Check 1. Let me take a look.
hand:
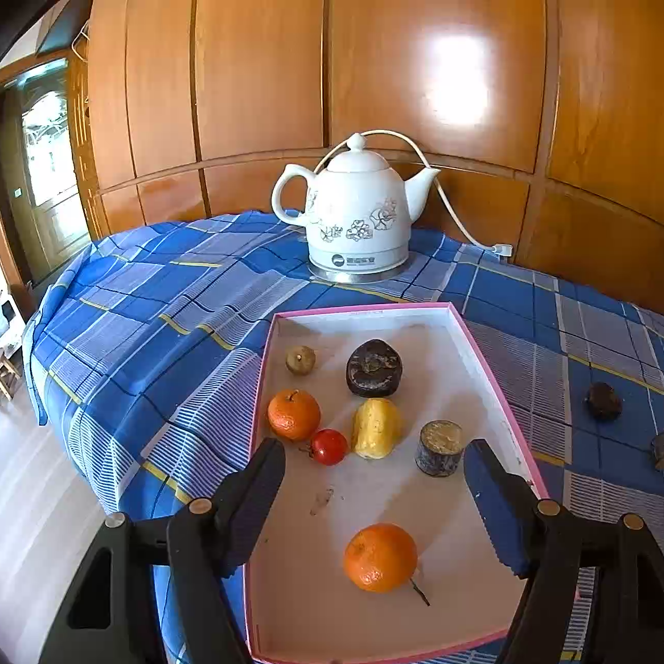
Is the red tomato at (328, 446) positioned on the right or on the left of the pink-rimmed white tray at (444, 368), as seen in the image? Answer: left
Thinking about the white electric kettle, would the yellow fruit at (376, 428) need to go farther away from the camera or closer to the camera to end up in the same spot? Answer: farther
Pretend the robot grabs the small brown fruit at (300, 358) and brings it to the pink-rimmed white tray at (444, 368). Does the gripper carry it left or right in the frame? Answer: right
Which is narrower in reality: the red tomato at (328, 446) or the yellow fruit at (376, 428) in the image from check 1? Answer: the red tomato
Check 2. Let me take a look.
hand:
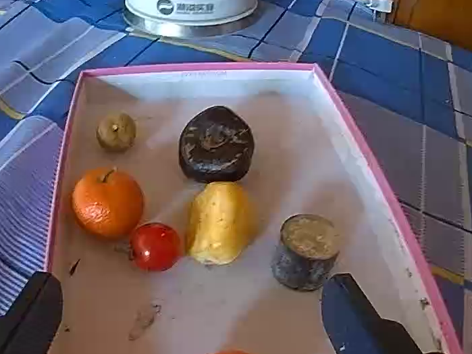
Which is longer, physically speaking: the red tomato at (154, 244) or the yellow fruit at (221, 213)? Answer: the yellow fruit
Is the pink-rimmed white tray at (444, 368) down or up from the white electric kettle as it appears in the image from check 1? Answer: down
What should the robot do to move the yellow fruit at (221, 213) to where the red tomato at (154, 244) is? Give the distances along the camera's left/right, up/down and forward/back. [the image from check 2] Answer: 3.4 centimeters left, 1.4 centimeters down, 0.6 centimeters back
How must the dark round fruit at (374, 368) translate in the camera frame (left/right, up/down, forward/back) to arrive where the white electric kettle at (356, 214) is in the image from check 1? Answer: 2.3 centimeters left, 18.4 centimeters up, 10.0 centimeters forward
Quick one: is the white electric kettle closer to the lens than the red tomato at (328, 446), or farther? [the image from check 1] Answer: farther
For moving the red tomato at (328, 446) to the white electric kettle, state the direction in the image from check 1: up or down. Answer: up
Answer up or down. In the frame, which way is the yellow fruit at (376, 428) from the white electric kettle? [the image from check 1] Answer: down
